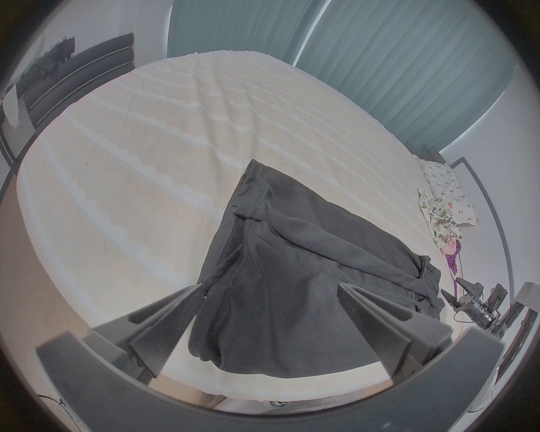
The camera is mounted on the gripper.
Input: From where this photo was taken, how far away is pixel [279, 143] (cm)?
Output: 23.7 cm
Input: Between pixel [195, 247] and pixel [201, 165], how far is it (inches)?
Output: 4.0 in
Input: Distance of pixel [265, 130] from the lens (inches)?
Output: 9.5 in
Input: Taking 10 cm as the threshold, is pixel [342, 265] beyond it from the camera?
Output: yes
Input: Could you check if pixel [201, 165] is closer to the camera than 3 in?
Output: no
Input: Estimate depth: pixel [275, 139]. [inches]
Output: 9.4 in
